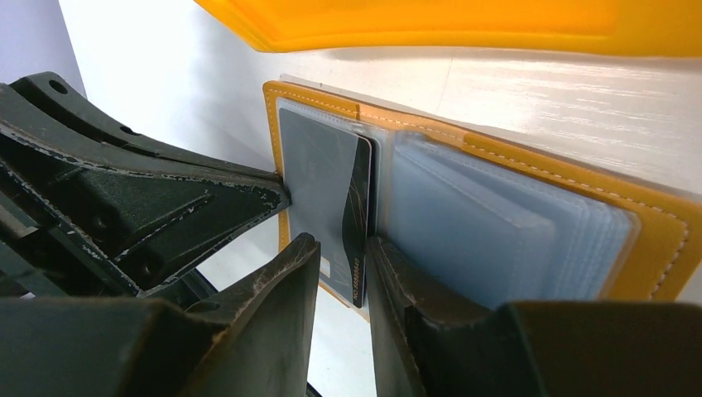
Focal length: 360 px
how far r the fingers from the grey credit card
a) 1.7 cm b) 3.8 cm c) 2.6 cm

b

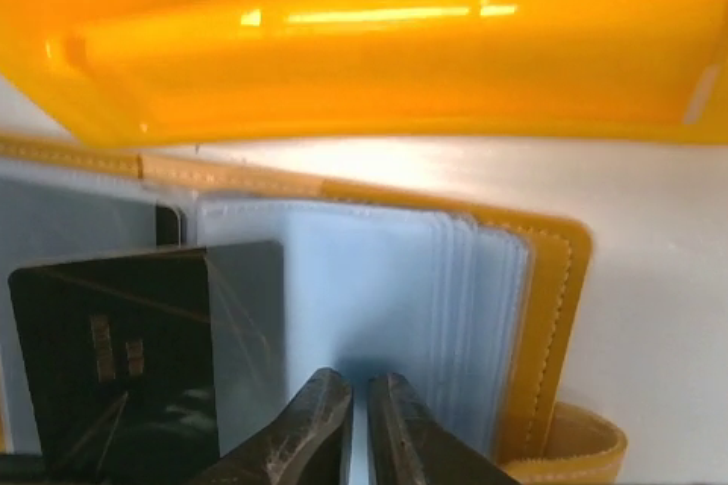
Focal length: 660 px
how far r the fingers from the dark card at (112,312)
a) 5.5 cm b) 8.7 cm

a

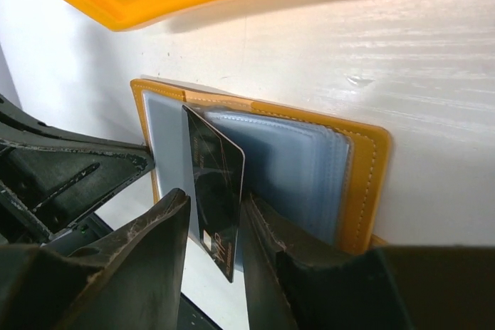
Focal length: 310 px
how far r the fingers from the dark card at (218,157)

1.9 cm

